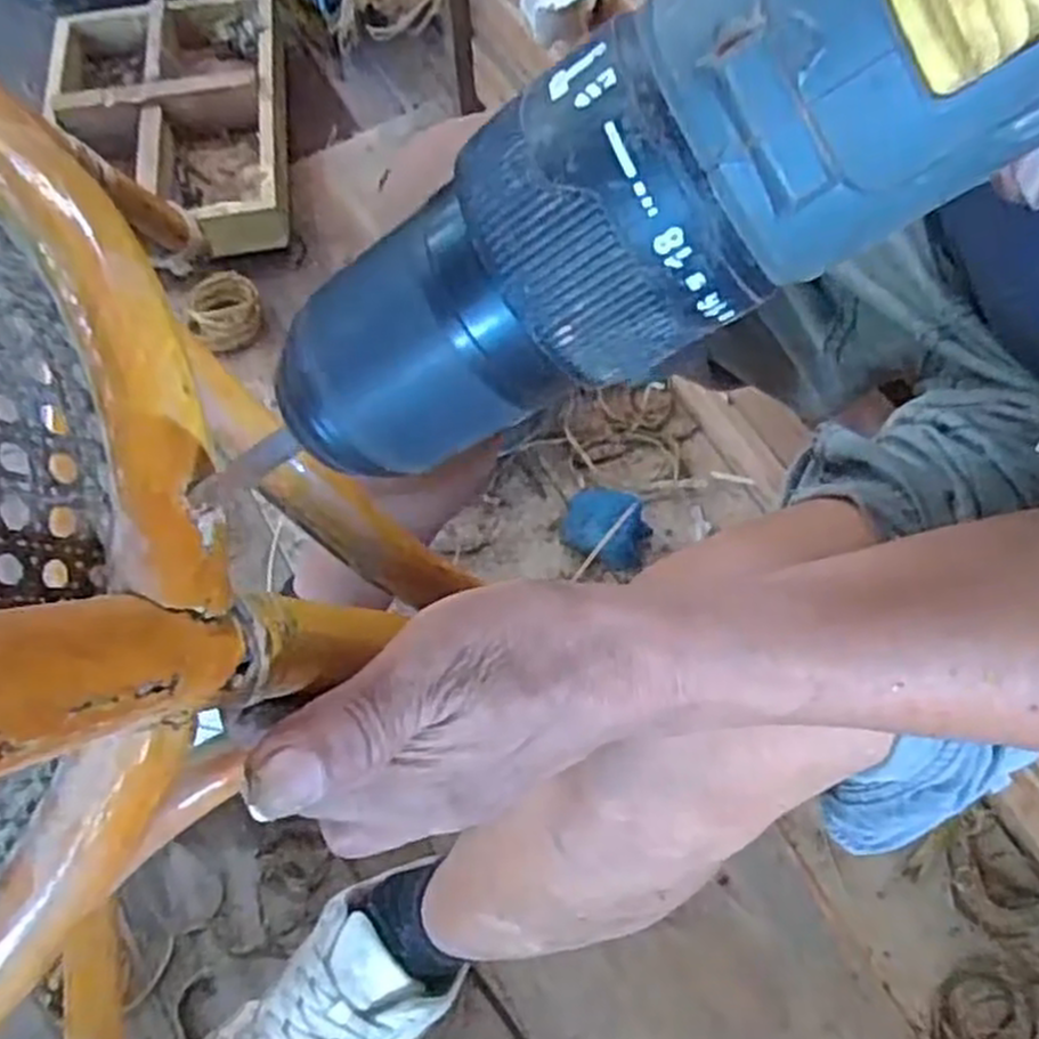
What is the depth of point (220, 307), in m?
0.88
